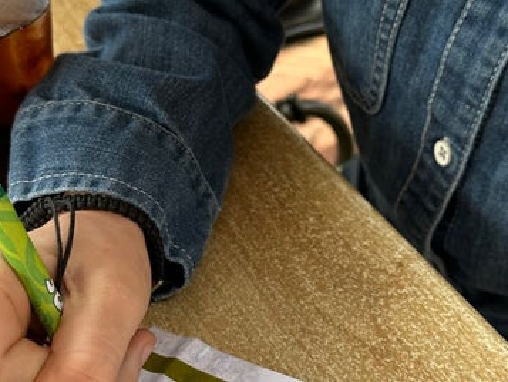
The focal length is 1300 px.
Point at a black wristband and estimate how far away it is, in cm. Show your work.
Location: (104, 204)
Endpoints: (32, 200), (161, 241)
Span in the image = √((161 - 32)² + (241 - 200)²) = 135 px
Real span ≈ 6.0 cm
Depth = focal length × real span / span in the image = 1300 × 6.0 / 135 = 57.8 cm
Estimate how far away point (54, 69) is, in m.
0.64
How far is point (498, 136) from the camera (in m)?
0.67
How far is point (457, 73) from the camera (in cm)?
67.4
